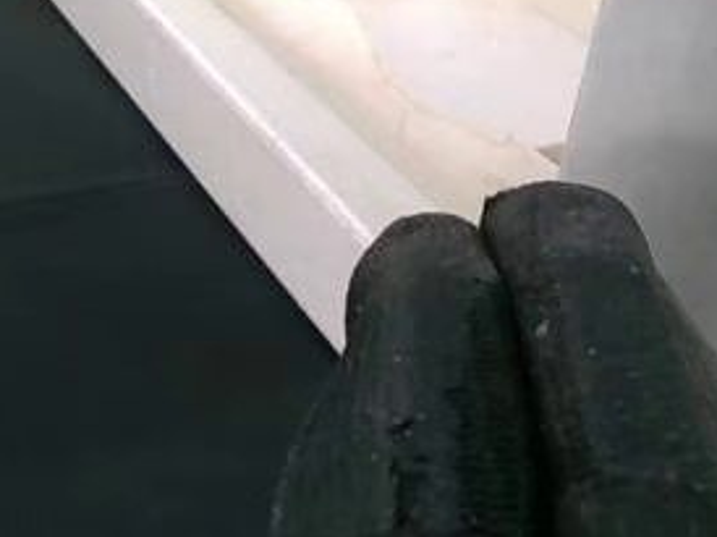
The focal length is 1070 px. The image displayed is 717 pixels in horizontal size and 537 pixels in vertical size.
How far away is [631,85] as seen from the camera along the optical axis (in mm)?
134

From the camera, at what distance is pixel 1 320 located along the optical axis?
23.1cm

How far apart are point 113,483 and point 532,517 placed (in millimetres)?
148

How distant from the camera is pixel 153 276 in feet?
0.805

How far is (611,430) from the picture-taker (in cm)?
6.3

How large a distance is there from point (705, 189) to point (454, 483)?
3.22 inches

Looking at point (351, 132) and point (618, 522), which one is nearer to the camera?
point (618, 522)

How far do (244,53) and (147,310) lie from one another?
0.070m

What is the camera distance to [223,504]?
197 mm

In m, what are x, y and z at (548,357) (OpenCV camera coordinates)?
(0.012, 0.006, 0.070)

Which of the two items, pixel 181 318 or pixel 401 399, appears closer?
pixel 401 399

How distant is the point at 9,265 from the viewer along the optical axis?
9.68 inches

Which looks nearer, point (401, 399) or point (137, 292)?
point (401, 399)

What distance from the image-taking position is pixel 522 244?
0.082 meters

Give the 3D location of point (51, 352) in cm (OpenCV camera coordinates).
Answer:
(-6.2, 1.6, 22.4)

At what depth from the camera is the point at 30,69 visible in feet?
1.037

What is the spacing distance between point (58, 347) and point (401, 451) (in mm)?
173

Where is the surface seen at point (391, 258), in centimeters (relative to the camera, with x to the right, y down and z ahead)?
(0.3, -0.1, 8.5)

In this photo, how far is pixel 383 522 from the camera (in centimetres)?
6.2

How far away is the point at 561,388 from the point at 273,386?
0.515 ft
